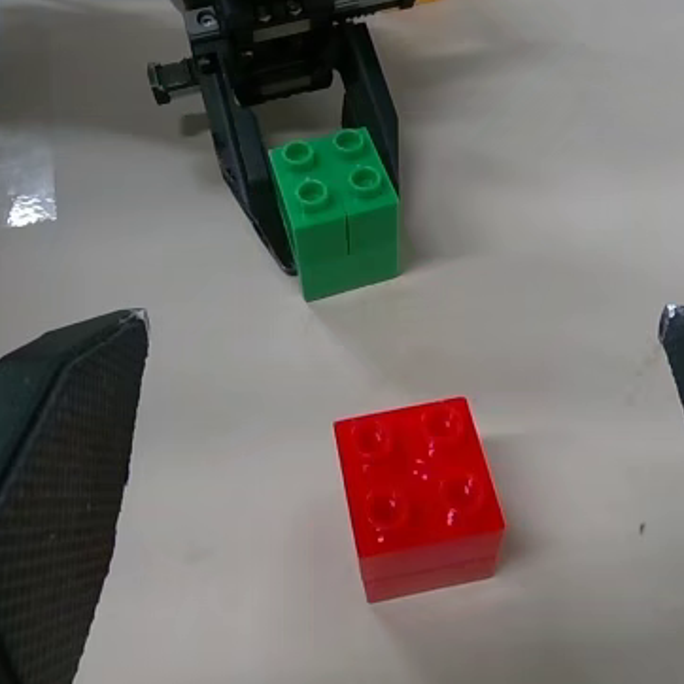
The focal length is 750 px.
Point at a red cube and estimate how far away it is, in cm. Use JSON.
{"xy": [426, 514], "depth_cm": 14.9}
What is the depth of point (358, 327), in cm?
22.2
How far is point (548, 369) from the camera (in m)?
0.207
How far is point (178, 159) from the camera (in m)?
0.274
